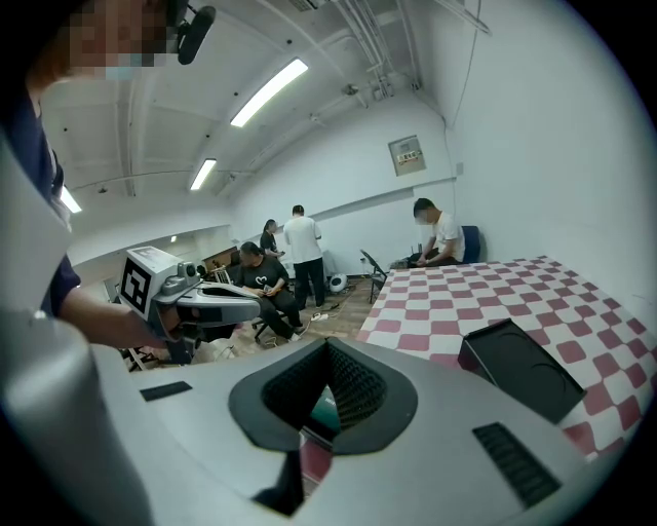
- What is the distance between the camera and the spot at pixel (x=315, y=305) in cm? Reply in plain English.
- That's 240 centimetres.
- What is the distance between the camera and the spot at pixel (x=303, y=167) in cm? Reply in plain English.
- That's 279 centimetres.
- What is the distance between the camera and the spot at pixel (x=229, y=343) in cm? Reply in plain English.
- That's 173 centimetres.
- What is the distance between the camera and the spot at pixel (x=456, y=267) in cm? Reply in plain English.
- That's 72 centimetres.
